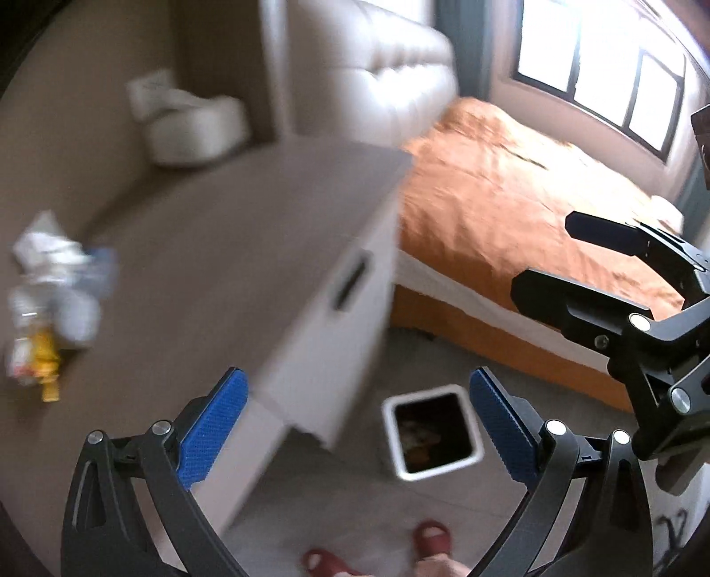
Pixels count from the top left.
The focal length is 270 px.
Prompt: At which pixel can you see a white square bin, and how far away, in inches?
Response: [432, 436], 27.7 in

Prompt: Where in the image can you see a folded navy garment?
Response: Not in the image

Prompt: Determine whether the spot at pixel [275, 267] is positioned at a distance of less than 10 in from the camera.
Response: Yes

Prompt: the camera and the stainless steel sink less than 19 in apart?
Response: No stainless steel sink in this image

